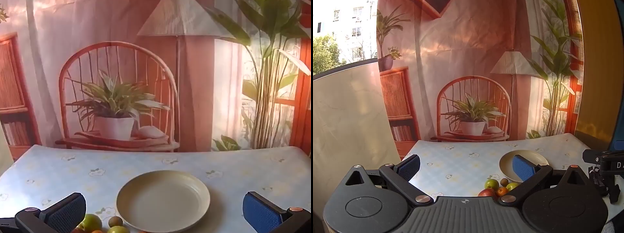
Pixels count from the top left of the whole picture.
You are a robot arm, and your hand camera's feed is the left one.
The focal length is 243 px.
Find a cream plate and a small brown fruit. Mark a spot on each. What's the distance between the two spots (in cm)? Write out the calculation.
Cream plate: pixel (163, 201), depth ≈ 51.7 cm
Small brown fruit: pixel (115, 221), depth ≈ 44.7 cm
Offset in the image plane ≈ 9.6 cm
Depth offset = 51.7 − 44.7 = 7.0 cm
Distance = √(offset in the image plane² + depth offset²) = √(9.6² + 7.0²) = 11.9 cm
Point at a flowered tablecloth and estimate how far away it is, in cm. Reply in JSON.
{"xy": [52, 170], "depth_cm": 64.6}
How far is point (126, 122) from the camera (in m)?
0.799
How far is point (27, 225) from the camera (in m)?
0.072
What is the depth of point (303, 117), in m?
0.738
